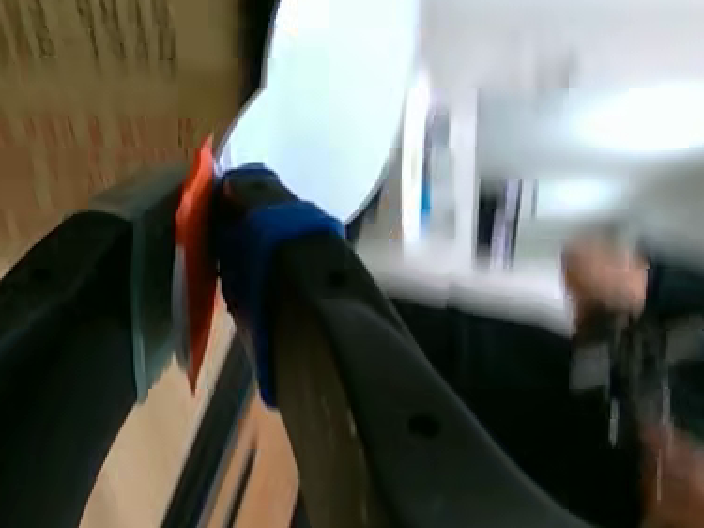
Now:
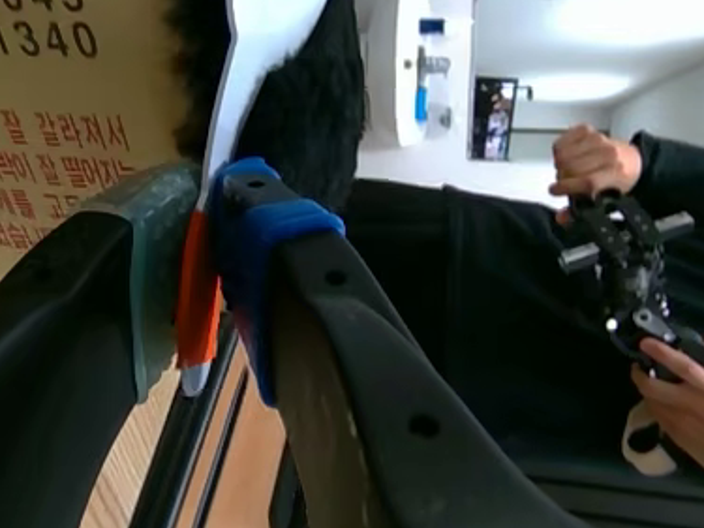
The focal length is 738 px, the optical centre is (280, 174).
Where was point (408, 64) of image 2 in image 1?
[414, 160]
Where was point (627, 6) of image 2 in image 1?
[629, 113]
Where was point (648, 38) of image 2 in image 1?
[649, 144]
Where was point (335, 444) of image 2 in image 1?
on the gripper
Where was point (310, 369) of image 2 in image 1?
on the gripper
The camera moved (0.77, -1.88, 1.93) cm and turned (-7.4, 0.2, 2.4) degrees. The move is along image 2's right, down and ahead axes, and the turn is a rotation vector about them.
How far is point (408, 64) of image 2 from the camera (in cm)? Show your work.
Match in image 1: (414, 160)
Lens distortion: small
Corrected for the turn = (414, 160) rotated by (7.4, -0.2, -2.4) degrees = (410, 58)
Shift in y = 58 - 64 = -6 px, too small to triangulate
Depth ≈ 226.2 cm
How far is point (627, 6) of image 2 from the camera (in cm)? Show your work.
Match in image 1: (629, 113)
Lens distortion: small
Corrected for the turn = (629, 113) rotated by (7.4, -0.2, -2.4) degrees = (628, 1)
Shift in y = 1 - 6 = -5 px, too small to triangulate
Depth ≈ 233.9 cm
